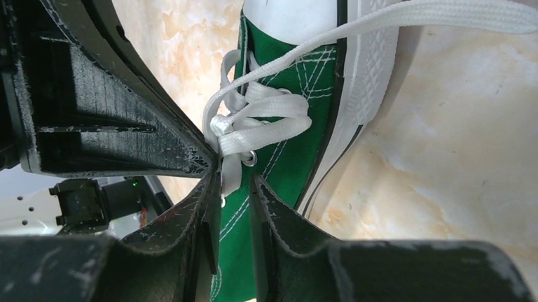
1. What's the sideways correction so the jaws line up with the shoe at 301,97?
3cm right
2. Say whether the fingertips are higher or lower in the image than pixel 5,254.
higher
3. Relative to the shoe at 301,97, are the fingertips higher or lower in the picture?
lower
